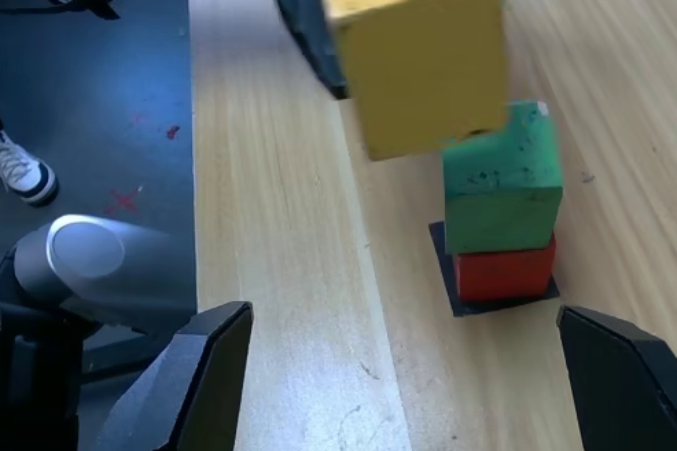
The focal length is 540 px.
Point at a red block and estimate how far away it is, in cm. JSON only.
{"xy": [506, 274], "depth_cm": 22.3}
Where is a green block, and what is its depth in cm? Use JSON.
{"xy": [504, 189], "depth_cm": 17.8}
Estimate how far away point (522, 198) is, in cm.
18.1
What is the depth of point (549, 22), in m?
0.33
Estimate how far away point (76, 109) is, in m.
1.55
